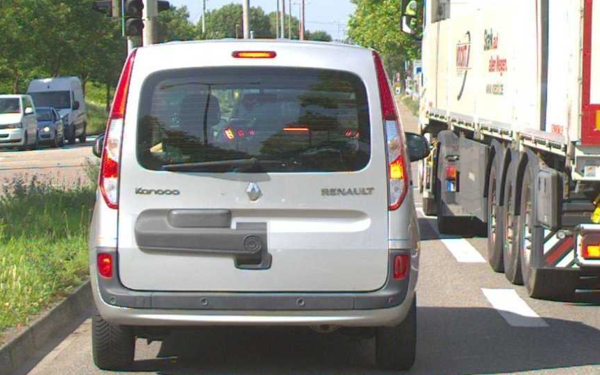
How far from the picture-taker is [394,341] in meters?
12.8

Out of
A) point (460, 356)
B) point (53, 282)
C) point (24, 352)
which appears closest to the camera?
point (24, 352)

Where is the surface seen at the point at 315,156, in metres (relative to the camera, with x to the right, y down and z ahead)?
(0.08, -0.16, 12.31)

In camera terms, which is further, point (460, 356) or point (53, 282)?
point (53, 282)

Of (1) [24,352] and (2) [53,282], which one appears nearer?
(1) [24,352]

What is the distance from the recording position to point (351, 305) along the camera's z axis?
12.2 metres

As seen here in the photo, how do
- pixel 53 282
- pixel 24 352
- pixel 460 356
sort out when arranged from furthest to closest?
pixel 53 282 > pixel 460 356 > pixel 24 352

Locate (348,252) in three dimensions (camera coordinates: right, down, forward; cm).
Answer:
(25, 33, 1228)

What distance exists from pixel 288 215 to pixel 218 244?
0.39 metres

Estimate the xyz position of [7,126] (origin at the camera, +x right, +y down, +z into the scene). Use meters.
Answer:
(-9.37, -1.94, 76.63)

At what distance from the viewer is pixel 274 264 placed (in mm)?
12269

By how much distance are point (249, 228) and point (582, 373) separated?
2.03 m

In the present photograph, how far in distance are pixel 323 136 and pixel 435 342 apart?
2678 mm

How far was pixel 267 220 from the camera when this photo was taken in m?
12.3

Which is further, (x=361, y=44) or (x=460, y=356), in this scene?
(x=460, y=356)

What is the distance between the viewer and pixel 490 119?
21928 mm

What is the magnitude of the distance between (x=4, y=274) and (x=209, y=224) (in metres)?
3.20

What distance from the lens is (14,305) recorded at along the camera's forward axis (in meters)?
14.2

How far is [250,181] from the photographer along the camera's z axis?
40.3ft

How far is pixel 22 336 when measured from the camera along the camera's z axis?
13274 mm

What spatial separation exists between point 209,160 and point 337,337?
1.15 m

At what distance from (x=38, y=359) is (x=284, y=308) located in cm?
163

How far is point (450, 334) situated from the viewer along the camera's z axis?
589 inches
